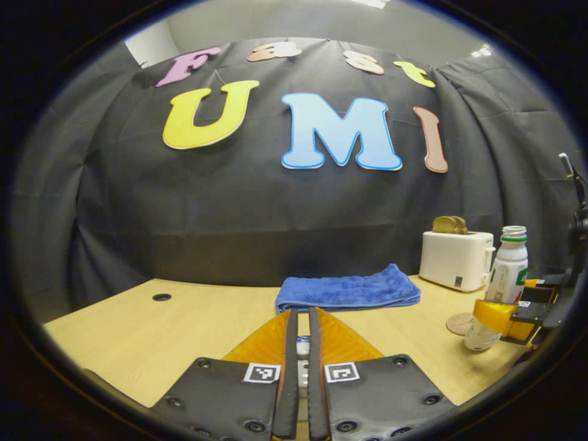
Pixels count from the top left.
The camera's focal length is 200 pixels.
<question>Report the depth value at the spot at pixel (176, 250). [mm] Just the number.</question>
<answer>543</answer>
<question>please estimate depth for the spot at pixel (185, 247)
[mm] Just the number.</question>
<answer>542</answer>
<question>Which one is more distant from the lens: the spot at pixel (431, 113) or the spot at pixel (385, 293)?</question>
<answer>spot at pixel (431, 113)</answer>
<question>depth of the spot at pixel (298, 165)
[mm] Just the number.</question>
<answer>536</answer>
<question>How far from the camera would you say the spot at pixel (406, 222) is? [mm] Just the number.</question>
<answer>549</answer>
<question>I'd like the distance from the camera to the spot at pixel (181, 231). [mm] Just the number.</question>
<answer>531</answer>
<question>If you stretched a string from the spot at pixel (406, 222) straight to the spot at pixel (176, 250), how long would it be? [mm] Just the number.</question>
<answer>742</answer>
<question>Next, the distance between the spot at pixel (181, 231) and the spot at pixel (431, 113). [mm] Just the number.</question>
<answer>1111</answer>
